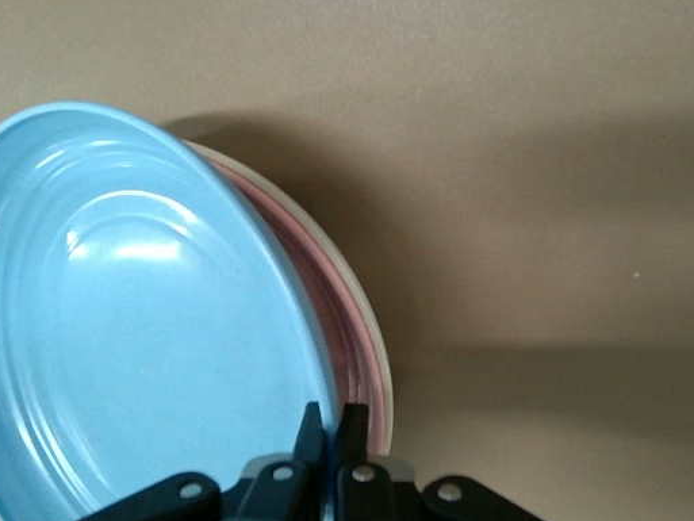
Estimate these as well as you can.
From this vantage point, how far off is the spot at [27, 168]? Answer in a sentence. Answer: The spot at [27, 168] has a depth from the camera of 198 millimetres.
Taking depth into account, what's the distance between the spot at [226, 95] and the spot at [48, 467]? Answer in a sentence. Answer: The vector from the spot at [226, 95] to the spot at [48, 467] has a length of 177 millimetres.
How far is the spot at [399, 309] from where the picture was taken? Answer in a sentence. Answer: The distance between the lens and the spot at [399, 309] is 212 millimetres.
